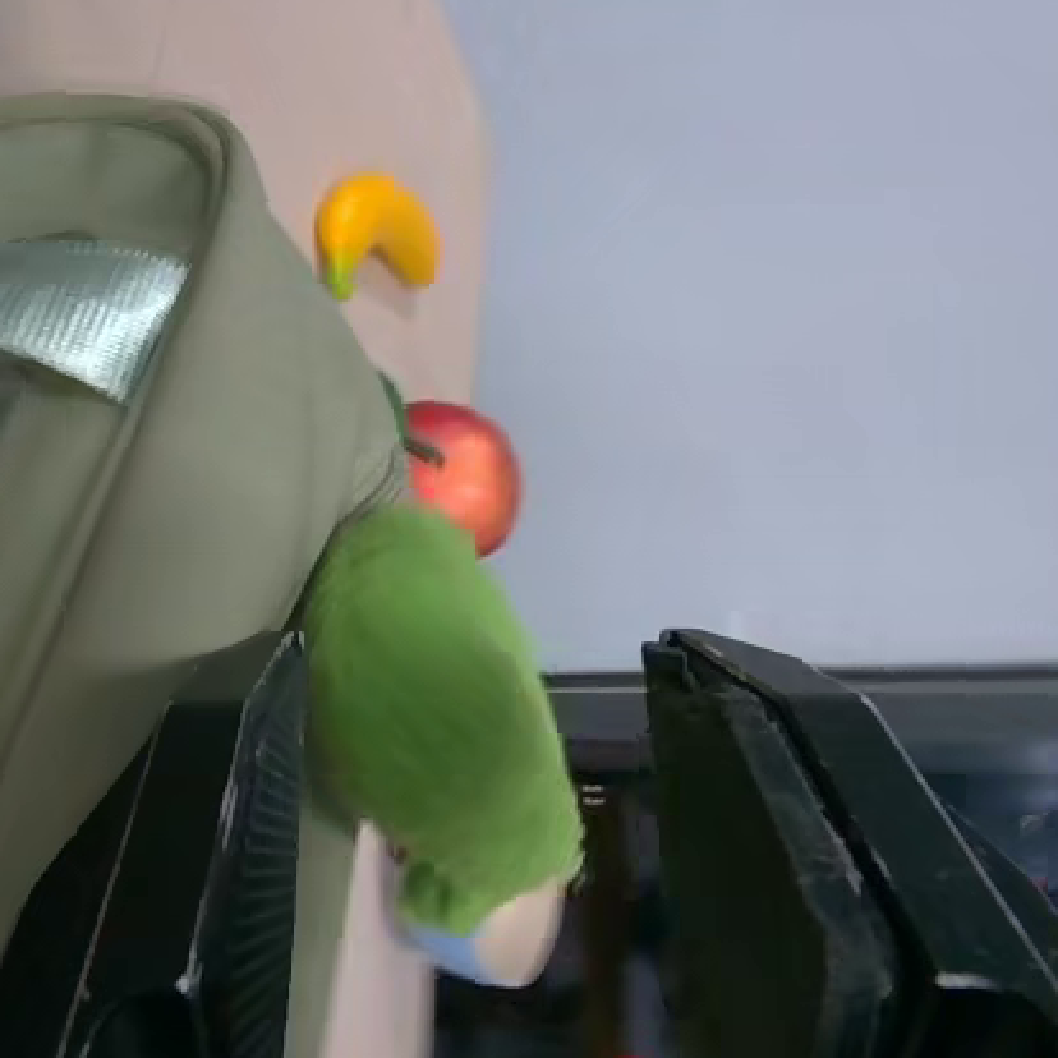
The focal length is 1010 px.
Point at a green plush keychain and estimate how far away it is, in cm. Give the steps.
Position in the image: (430, 711)
Opposite edges: (338, 538), (526, 892)
Size in pixels = √((526 − 338)² + (892 − 538)²) = 401 px
True size ≈ 4.9 cm
Depth = focal length × true size ÷ size in pixels = 1010 × 4.9 ÷ 401 = 12.3 cm
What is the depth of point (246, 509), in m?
0.12
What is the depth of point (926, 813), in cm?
6.4
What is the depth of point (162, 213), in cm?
14.7
